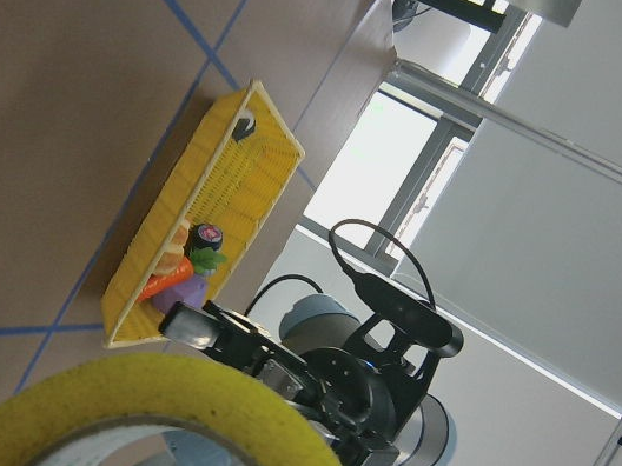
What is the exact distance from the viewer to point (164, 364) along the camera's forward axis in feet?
0.309

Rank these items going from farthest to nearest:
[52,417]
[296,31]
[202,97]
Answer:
[296,31]
[202,97]
[52,417]

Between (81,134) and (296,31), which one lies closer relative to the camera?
(81,134)

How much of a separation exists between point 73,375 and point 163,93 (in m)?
0.548

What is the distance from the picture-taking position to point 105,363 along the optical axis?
0.095 metres

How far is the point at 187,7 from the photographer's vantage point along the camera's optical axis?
0.567 m

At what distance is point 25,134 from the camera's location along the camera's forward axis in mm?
461

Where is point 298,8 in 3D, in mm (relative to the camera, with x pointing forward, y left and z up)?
(777, 18, 313)

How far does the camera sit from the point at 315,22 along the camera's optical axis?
2.774 ft

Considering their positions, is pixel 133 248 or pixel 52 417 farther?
pixel 133 248

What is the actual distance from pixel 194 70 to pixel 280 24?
18.3 cm

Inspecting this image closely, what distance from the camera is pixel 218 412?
9.0 centimetres

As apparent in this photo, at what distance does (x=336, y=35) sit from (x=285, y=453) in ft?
3.078

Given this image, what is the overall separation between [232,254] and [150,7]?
421 millimetres

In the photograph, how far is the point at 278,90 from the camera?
0.845 metres

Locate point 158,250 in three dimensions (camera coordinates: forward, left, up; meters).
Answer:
(0.645, 0.182, -0.020)

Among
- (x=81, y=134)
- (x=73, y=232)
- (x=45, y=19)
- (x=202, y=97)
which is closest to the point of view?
(x=45, y=19)

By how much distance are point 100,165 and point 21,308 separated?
174 millimetres

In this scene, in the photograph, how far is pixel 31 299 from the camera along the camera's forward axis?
56.7cm

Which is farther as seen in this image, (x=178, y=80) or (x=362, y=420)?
(x=178, y=80)

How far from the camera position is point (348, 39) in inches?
40.00

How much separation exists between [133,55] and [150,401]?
1.658 feet

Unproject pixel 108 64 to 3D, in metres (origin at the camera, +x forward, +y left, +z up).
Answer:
(0.507, 0.188, 0.157)
